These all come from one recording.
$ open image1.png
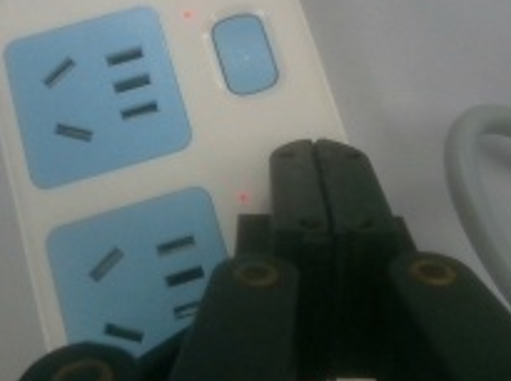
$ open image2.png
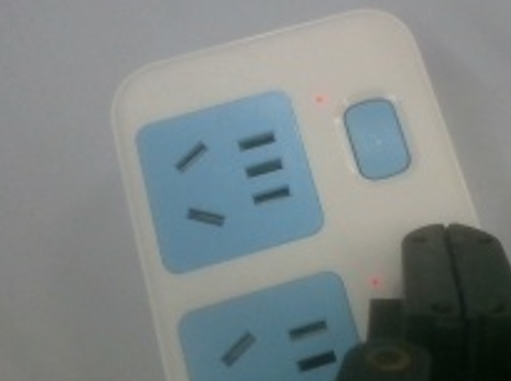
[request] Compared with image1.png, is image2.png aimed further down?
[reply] no
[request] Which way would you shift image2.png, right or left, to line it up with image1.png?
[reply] left
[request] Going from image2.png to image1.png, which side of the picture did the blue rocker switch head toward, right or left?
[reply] left
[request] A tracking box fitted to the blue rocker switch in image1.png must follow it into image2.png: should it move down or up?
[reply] down
